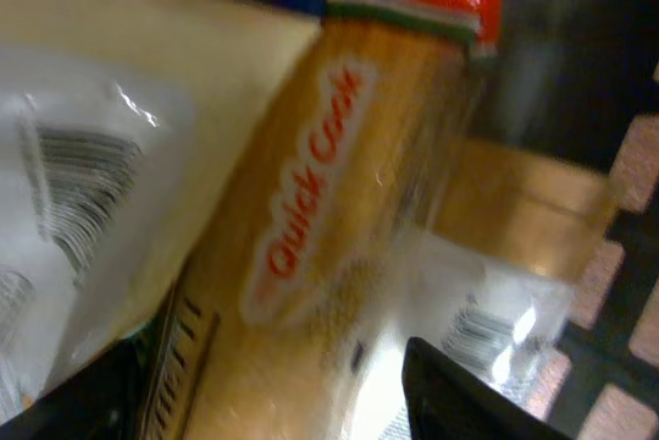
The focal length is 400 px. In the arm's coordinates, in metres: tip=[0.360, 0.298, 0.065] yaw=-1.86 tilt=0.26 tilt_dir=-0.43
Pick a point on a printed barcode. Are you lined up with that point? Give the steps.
Printed barcode: at (480, 336)
Where the gripper would land: (269, 361)
Error right in the picture ≈ 0.050 m
Error up in the picture ≈ 0.007 m
Picture right, in the arm's axes = (cos(yaw), sin(yaw)) = (cos(-1.86), sin(-1.86)) = (-0.285, -0.958)
Picture up, in the arm's axes = (-sin(yaw), cos(yaw)) = (0.958, -0.285)
Move = error right × picture right + error up × picture up = 0.050 × (-0.285, -0.958) + 0.007 × (0.958, -0.285) = (-0.008, -0.050) m
New position = tip + move = (0.360, 0.298) + (-0.008, -0.050) = (0.352, 0.248) m
Length of the move = √((-0.008)² + (-0.050)²) = 0.051 m
Lined up (within 0.02 m)? 0.051 ≥ 0.02, so no
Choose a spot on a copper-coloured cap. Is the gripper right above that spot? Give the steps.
Copper-coloured cap: at (529, 207)
Where the gripper would land: (269, 361)
Error right in the picture ≈ 0.061 m
Error up in the picture ≈ 0.037 m
Picture right, in the arm's axes = (cos(yaw), sin(yaw)) = (cos(-1.86), sin(-1.86)) = (-0.285, -0.958)
Picture up, in the arm's axes = (-sin(yaw), cos(yaw)) = (0.958, -0.285)
Move = error right × picture right + error up × picture up = 0.061 × (-0.285, -0.958) + 0.037 × (0.958, -0.285) = (0.018, -0.069) m
New position = tip + move = (0.360, 0.298) + (0.018, -0.069) = (0.378, 0.229) m
Length of the move = √(0.018² + (-0.069)²) = 0.071 m
Lined up (within 0.02 m)? 0.071 ≥ 0.02, so no
